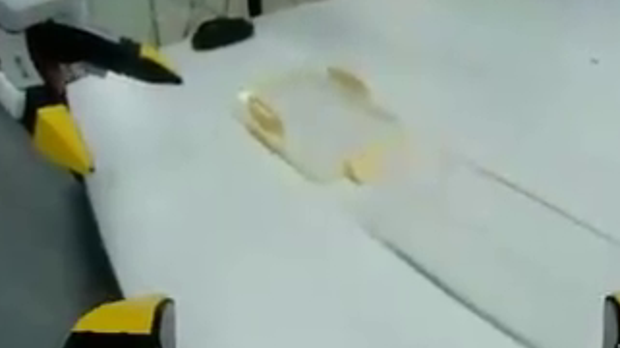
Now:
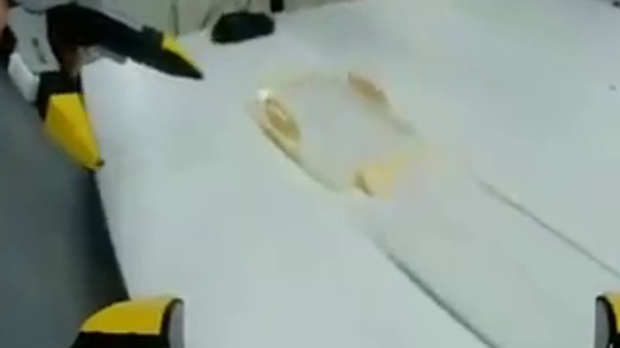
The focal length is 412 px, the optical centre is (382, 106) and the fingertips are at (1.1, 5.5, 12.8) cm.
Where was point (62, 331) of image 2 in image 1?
[58, 339]
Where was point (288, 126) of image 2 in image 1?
[273, 123]
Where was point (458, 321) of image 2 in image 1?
[459, 302]
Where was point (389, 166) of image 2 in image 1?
[374, 155]
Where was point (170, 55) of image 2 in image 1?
[149, 63]
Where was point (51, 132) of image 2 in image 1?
[40, 147]
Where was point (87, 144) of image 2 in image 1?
[77, 152]
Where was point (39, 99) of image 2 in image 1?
[26, 115]
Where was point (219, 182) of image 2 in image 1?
[207, 183]
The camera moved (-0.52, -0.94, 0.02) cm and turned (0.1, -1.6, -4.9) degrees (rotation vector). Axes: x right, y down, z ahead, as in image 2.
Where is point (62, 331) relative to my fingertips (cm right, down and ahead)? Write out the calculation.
Match in image 1: (58, 339)
Lens distortion: too large to triangulate
Depth by eye ≈ 16.7 cm
Right of the camera ≈ -19.8 cm
Down from the camera ≈ 14.0 cm
From the fingertips = (right, down, depth) - fingertips = (-19.8, 14.0, 16.7) - (1.1, 5.5, 12.8) = (-20.9, 8.5, 3.9) cm
Would closing now pinch that exact spot? no
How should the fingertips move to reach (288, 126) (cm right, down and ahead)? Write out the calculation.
Match in image 1: (273, 123)
Lens distortion: small
Without the rotation = (273, 123) rotated by (-0.1, 1.6, 4.9) degrees = (284, 115)
Disparity in y = 115 - 126 = -11 px
Pixels from centre = 115 - 106 = 9 px
Depth = (focal length · move down - pixels from centre · move ahead) / disparity = (412 · (-0.94) - 9 · 0.02) / (-11) = (-387.28 - 0.18) / (-11) = -387.46 / (-11) = 35.2 cm
Right of the camera = (x - centre x) · depth / focal length = (288 - 382) · 35.2 / 412 = -8.0 cm
Down from the camera = (y - centre y) · depth / focal length = (126 - 106) · 35.2 / 412 = 1.7 cm
From the fingertips = (right, down, depth) - fingertips = (-8.0, 1.7, 35.2) - (1.1, 5.5, 12.8) = (-9.1, -3.8, 22.4) cm
Would closing now pinch that exact spot? no
